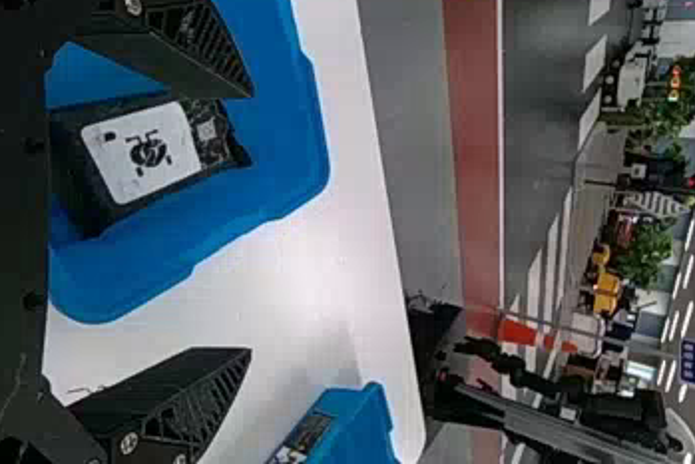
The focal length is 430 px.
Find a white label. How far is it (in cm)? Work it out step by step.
Position in the image: (142, 148)
Endpoints: (130, 114), (155, 190)
Size in the image = sqrt((155 - 130)^2 + (190 - 114)^2) = 80 px
True size ≈ 5.4 cm
Distance = focal length * true size / size in the image = 430 * 5.4 / 80 = 29.0 cm
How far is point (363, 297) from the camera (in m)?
0.646
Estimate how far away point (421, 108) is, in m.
2.254
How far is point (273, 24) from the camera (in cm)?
35.3
